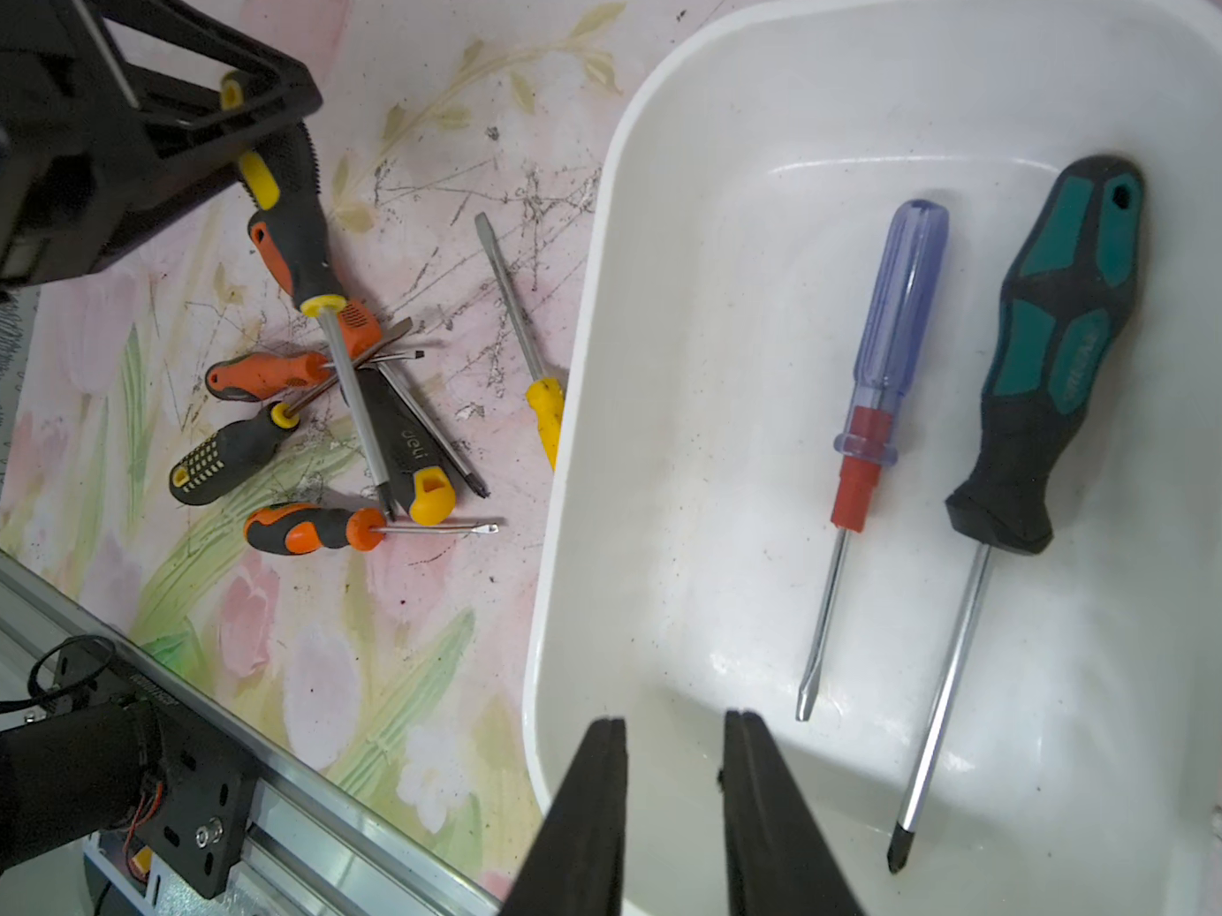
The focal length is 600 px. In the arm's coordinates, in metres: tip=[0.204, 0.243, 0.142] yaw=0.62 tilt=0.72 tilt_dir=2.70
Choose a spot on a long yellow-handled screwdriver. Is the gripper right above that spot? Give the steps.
Long yellow-handled screwdriver: at (543, 397)
Going straight down, the gripper lands at: (812, 615)
Offset right in the picture ≈ -0.108 m
Offset up in the picture ≈ 0.078 m
Picture right, in the arm's axes = (cos(yaw), sin(yaw)) = (cos(0.62), sin(0.62)) = (0.814, 0.581)
Picture up, in the arm's axes = (-sin(yaw), cos(yaw)) = (-0.581, 0.814)
Move = offset right * picture right + offset up * picture up = -0.108 * (0.814, 0.581) + 0.078 * (-0.581, 0.814) = (-0.133, 0.001) m
Goal = tip + move = (0.204, 0.243) + (-0.133, 0.001) = (0.071, 0.244) m
Length of the move = sqrt((-0.133)^2 + 0.001^2) = 0.133 m
Lined up (within 0.02 m)? 0.133 >= 0.02, so no
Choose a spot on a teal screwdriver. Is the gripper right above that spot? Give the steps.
Teal screwdriver: at (1067, 294)
Going straight down, the gripper lands at: (812, 615)
Offset right in the picture ≈ 0.078 m
Offset up in the picture ≈ 0.090 m
Picture right, in the arm's axes = (cos(yaw), sin(yaw)) = (cos(0.62), sin(0.62)) = (0.814, 0.581)
Picture up, in the arm's axes = (-sin(yaw), cos(yaw)) = (-0.581, 0.814)
Move = offset right * picture right + offset up * picture up = 0.078 * (0.814, 0.581) + 0.090 * (-0.581, 0.814) = (0.011, 0.119) m
Goal = tip + move = (0.204, 0.243) + (0.011, 0.119) = (0.215, 0.362) m
Length of the move = sqrt(0.011^2 + 0.119^2) = 0.120 m
Lined up (within 0.02 m)? 0.120 >= 0.02, so no
